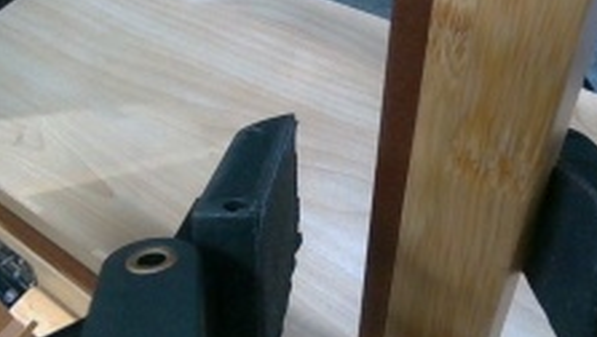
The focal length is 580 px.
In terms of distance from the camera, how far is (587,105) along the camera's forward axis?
1.005 feet

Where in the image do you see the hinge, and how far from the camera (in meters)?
(1, 268), 0.237 meters

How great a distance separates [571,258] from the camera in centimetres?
8.1

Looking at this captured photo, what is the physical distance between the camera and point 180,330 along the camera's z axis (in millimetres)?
63

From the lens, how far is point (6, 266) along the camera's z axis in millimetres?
236

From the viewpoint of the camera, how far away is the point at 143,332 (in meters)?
0.063

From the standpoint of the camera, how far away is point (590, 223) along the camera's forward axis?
2.95 inches

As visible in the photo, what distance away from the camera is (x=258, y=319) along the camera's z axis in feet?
0.269
